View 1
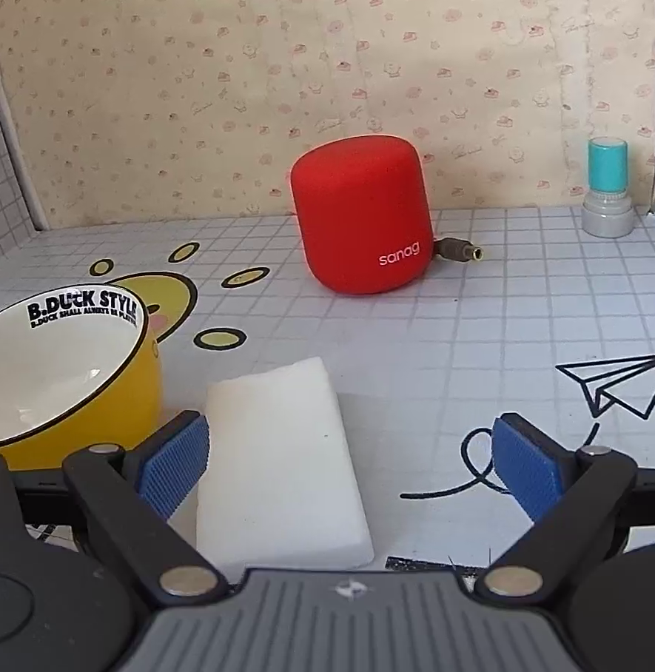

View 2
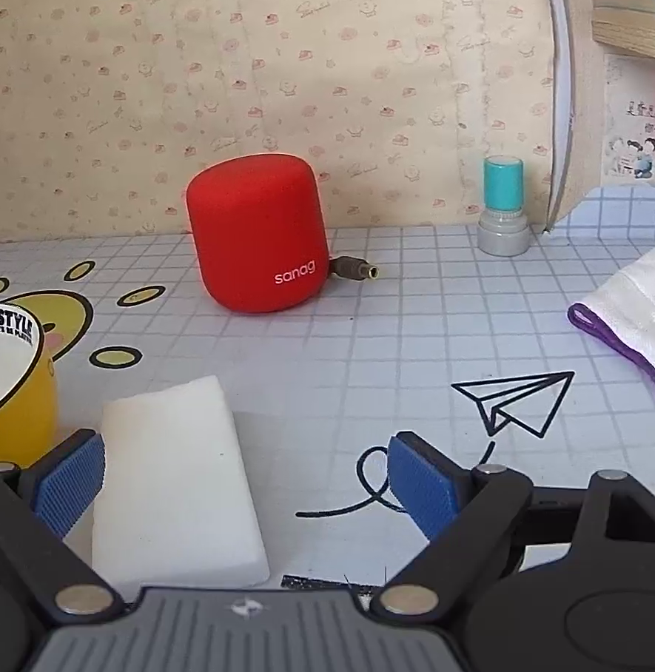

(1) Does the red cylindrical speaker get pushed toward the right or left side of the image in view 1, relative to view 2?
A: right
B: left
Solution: A
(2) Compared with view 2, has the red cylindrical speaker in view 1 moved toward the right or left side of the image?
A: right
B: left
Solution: A
